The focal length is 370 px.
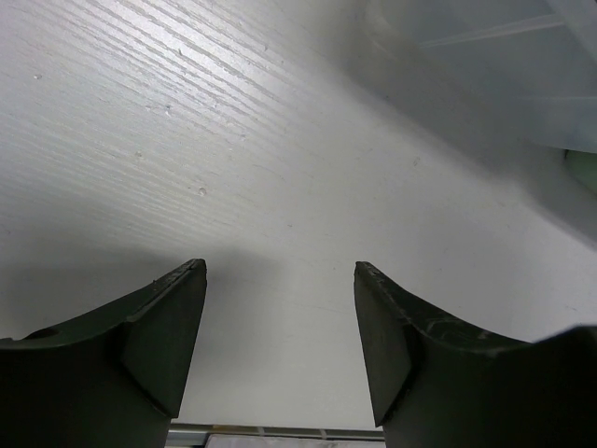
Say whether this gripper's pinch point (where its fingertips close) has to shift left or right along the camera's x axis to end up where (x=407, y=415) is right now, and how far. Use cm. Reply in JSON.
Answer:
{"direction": "right", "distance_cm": 3.1}

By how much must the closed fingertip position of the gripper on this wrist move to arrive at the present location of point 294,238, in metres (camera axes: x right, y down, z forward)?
(0.007, -0.010, 0.068)

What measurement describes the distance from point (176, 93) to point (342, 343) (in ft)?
0.619

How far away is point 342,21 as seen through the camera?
0.197m

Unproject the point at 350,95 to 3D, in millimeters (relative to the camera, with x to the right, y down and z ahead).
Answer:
(34, -76, 210)

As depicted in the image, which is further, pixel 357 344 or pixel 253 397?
pixel 357 344

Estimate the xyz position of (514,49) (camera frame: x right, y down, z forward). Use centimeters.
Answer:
(10.4, -8.3, 16.8)

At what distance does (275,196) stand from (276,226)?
0.68 inches

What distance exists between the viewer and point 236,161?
191mm

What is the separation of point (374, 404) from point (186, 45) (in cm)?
16.7

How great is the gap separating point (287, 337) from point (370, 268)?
0.394ft

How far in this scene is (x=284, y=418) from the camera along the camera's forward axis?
0.249m

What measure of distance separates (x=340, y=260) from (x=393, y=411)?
14.7 cm

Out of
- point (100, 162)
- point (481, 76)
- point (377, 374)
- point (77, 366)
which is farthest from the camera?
point (481, 76)

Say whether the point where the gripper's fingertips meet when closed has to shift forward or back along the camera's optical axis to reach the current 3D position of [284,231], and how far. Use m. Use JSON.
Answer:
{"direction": "forward", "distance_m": 0.064}

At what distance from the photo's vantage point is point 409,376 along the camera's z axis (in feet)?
0.259

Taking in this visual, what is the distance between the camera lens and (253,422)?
238 mm

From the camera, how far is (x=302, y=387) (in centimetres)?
24.9

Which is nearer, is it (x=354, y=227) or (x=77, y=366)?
(x=77, y=366)

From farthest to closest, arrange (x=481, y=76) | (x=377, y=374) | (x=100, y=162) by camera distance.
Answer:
(x=481, y=76)
(x=100, y=162)
(x=377, y=374)

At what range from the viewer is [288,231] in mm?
215

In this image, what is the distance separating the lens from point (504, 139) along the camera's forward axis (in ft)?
0.902

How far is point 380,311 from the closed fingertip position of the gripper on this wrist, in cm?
5.5

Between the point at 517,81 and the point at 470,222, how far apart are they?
11.4 cm

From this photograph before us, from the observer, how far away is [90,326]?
0.080 metres

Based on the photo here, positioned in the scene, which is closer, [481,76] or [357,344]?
[481,76]

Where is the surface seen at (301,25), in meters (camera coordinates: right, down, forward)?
(0.005, -0.104, 0.188)
